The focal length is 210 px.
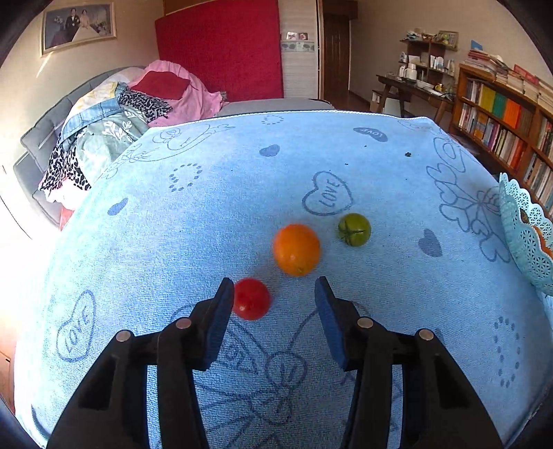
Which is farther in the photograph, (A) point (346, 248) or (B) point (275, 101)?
(B) point (275, 101)

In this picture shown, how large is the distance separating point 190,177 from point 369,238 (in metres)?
0.228

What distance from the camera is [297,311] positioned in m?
0.143

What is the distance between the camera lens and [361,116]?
44.0cm

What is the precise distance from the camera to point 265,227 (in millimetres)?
199

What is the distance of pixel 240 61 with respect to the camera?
2.172 metres

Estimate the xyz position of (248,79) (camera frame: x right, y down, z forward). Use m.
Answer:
(-0.347, -1.996, 2.354)

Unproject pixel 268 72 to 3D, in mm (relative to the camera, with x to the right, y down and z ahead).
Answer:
(-77, -2078, 2298)

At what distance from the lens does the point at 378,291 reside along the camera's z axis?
0.148 meters

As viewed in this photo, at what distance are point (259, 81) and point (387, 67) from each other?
2069mm

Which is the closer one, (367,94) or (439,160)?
(439,160)

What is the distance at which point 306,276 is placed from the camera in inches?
6.38

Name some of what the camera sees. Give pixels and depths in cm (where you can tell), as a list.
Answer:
- red tomato [251, 298]: 13.1 cm
- blue towel [207, 207]: 22.0 cm
- pale blue lattice basket [522, 235]
- wooden desk [410, 89]: 132.9 cm
- green tomato [354, 229]: 16.6 cm

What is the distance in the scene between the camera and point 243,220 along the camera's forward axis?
205 millimetres

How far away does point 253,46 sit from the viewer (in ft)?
6.656

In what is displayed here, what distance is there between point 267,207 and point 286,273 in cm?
8.6

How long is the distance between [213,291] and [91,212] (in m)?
0.243

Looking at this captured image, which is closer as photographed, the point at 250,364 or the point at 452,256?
the point at 250,364
